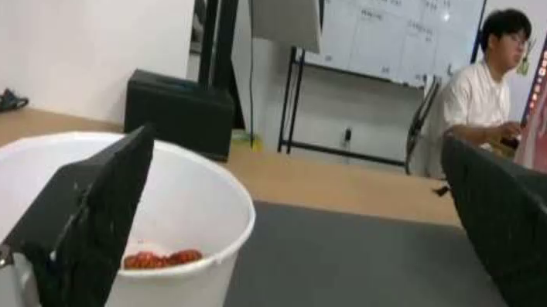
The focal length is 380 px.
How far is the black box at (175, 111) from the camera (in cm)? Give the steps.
Actual size ≈ 20.0 cm
Edge pixels: (126, 97), (231, 128)
Size in pixels = sqrt((231 - 126)^2 + (128 - 97)^2) = 109 px
Distance from the camera = focal length * actual size / size in pixels = 380 * 20.0 / 109 = 69.7 cm
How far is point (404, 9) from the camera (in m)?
3.054
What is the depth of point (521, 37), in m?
2.110
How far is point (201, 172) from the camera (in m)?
0.425
